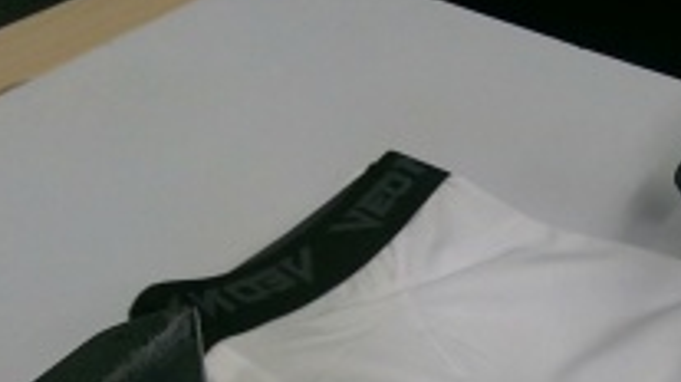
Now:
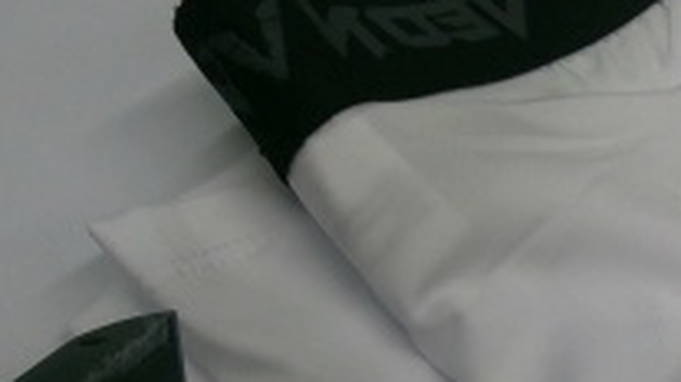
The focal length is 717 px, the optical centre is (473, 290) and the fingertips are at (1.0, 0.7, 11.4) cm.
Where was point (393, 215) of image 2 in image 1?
out of view
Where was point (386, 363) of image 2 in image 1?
out of view
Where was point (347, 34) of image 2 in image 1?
[214, 304]
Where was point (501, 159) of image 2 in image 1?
[300, 350]
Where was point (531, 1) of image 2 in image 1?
[315, 259]
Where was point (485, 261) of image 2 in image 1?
out of view
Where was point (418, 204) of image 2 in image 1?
[258, 381]
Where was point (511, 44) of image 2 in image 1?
[303, 287]
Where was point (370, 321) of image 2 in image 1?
out of view
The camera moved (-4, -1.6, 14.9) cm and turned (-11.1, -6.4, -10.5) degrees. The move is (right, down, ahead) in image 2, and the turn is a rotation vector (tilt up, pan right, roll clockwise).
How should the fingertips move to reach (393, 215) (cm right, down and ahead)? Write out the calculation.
Match in image 1: out of view, so can't triangulate
Depth ≈ 12.6 cm
Right of the camera = (x - centre x) * depth / focal length = (393 - 473) * 12.6 / 717 = -1.4 cm
Down from the camera = (y - centre y) * depth / focal length = (215 - 290) * 12.6 / 717 = -1.3 cm
From the fingertips = (right, down, depth) - fingertips = (-1.4, -1.3, 12.6) - (1.0, 0.7, 11.4) = (-2.4, -2.0, 1.2) cm
Between the fingers? no
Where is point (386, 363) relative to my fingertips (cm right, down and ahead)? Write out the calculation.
Match in image 1: out of view, so can't triangulate
Depth ≈ 12.3 cm
Right of the camera = (x - centre x) * depth / focal length = (386 - 473) * 12.3 / 717 = -1.5 cm
Down from the camera = (y - centre y) * depth / focal length = (363 - 290) * 12.3 / 717 = 1.3 cm
From the fingertips = (right, down, depth) - fingertips = (-1.5, 1.3, 12.3) - (1.0, 0.7, 11.4) = (-2.5, 0.6, 0.9) cm
Between the fingers? maybe
